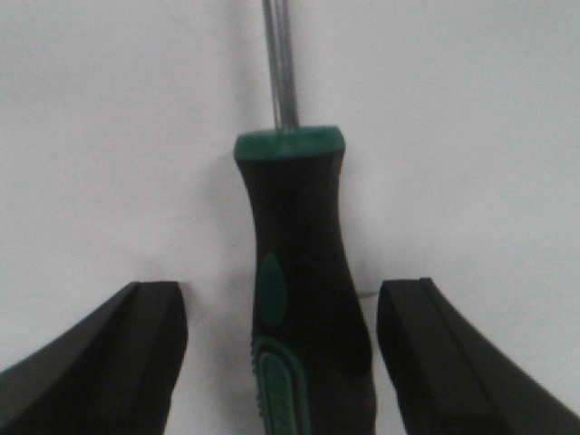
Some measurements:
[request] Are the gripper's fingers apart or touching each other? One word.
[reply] Apart
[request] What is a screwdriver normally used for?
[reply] Turning screws
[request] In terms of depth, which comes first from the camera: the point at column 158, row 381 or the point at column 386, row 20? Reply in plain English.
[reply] The closer one is the point at column 158, row 381.
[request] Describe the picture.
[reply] A tool with a black and green handle and a thin metal shaft is seen against a pale surface, between two dark gripper fingers.
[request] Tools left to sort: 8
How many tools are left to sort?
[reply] 8 tools
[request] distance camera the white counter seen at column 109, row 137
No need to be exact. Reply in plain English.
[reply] Approximately 12cm.
